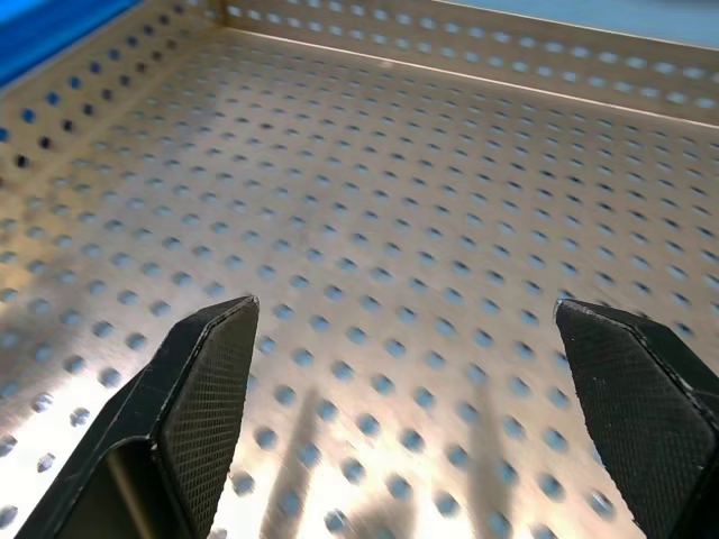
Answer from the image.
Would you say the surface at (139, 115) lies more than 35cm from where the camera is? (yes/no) no
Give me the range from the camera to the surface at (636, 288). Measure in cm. 19.6
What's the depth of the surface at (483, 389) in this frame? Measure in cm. 16.5
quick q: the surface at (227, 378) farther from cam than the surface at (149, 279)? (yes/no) no
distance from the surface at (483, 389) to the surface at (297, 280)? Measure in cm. 8.7
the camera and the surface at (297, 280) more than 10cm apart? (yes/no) yes
